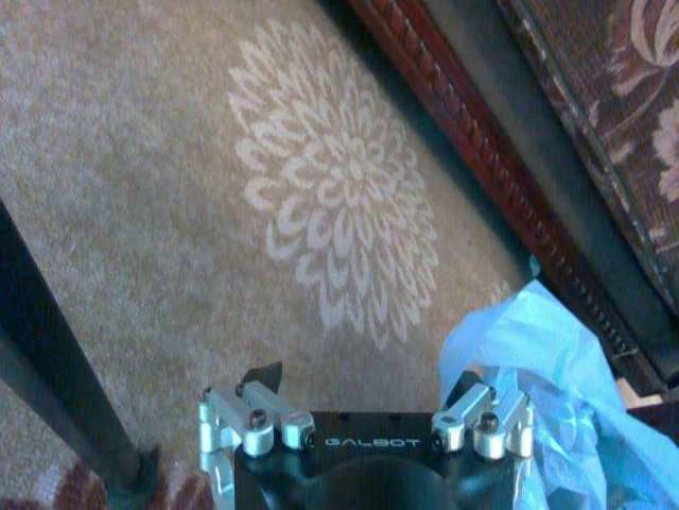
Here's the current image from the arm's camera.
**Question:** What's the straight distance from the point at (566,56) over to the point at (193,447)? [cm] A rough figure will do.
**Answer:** 60 cm.

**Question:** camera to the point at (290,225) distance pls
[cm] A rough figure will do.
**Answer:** 45 cm.

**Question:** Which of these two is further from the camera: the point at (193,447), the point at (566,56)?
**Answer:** The point at (566,56).

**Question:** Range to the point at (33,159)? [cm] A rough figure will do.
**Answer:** 28 cm.

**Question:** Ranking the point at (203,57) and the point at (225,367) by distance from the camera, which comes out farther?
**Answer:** The point at (203,57).

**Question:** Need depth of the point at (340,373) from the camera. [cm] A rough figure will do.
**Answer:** 44 cm.

